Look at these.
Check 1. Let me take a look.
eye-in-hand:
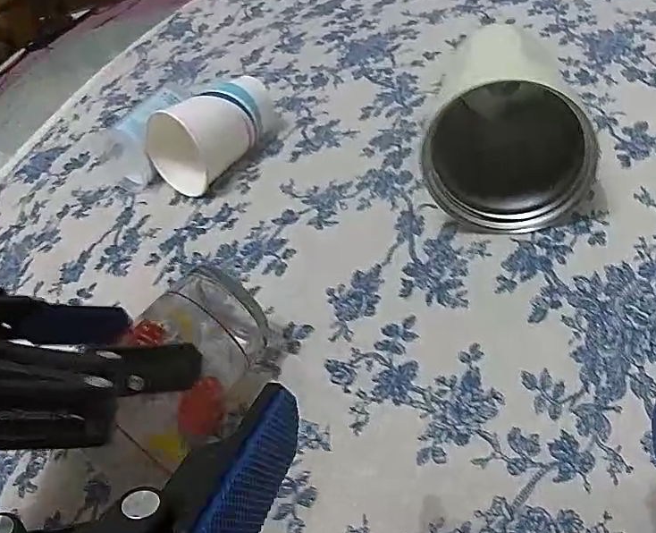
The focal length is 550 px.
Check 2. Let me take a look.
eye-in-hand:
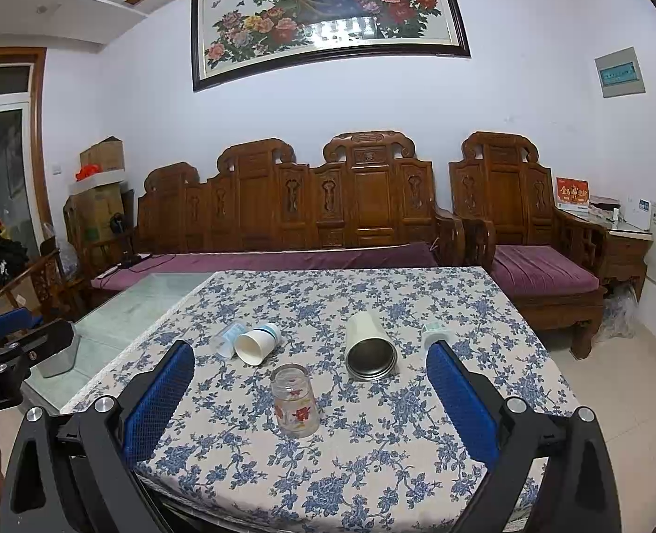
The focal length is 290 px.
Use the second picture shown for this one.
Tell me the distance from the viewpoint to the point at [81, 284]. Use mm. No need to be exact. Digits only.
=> 1445
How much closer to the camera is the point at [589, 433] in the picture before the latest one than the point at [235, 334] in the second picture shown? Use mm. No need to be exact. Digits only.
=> 367
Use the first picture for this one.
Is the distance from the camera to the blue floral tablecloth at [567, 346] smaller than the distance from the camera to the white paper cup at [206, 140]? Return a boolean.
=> true
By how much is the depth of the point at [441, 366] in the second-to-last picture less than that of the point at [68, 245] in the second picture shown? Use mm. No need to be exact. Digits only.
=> 1151
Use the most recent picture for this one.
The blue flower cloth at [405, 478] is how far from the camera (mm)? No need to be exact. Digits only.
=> 289
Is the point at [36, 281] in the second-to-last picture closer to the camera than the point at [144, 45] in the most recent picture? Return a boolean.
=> true
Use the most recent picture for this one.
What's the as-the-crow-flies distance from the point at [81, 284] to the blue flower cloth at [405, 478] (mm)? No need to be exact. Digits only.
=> 2151
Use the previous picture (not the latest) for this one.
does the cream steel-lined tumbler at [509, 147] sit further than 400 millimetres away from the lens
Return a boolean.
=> false
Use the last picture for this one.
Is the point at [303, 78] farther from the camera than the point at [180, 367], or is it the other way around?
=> point at [303, 78]
